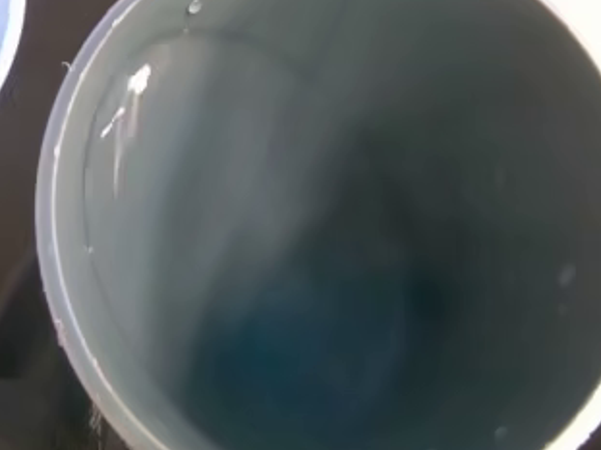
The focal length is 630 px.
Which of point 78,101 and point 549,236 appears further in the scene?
point 549,236

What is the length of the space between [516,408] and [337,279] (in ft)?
0.167

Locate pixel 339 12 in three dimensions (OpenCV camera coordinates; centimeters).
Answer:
(0.6, -3.1, 9.1)

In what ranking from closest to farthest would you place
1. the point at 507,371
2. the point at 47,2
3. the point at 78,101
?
the point at 78,101 < the point at 507,371 < the point at 47,2

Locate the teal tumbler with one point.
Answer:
(344,217)

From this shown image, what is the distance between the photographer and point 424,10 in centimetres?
8.8

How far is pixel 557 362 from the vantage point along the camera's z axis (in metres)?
0.080

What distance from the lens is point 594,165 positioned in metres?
0.080

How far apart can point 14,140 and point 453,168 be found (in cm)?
19.3

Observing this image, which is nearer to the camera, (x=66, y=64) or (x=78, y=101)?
(x=78, y=101)

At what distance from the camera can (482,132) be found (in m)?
0.097

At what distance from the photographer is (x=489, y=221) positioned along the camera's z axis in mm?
103

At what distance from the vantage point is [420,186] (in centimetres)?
11.5

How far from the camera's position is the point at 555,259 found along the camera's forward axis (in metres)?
0.088

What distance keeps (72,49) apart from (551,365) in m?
0.233

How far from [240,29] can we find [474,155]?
42mm

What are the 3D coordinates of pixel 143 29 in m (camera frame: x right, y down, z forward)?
(-0.020, -0.024, 0.077)

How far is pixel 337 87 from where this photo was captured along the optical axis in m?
0.105
